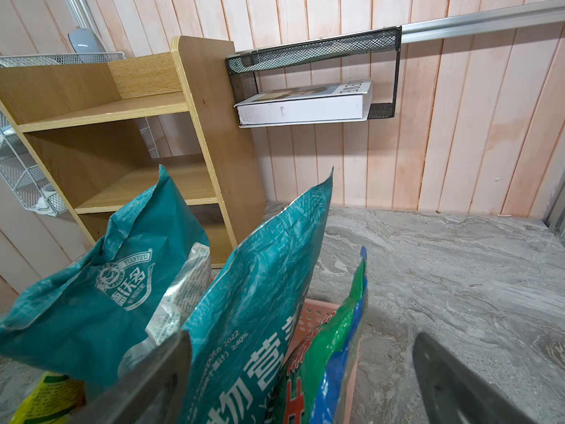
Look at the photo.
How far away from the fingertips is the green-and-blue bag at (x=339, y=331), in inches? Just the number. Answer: 2.2
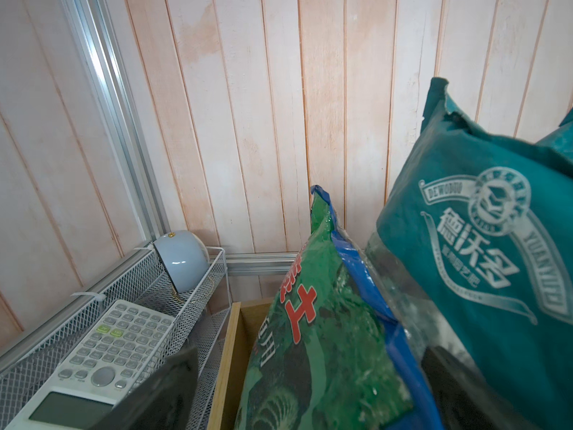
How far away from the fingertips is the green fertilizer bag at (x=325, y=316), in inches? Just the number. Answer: 1.3
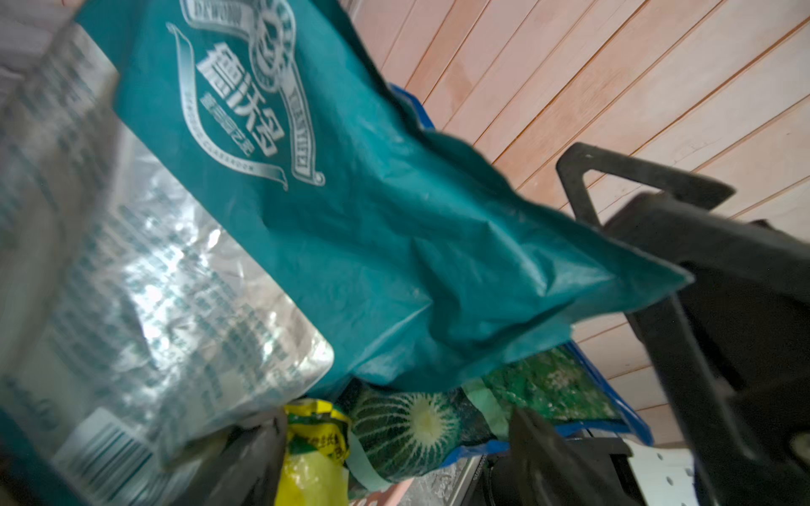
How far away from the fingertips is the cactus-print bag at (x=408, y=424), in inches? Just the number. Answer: 2.5
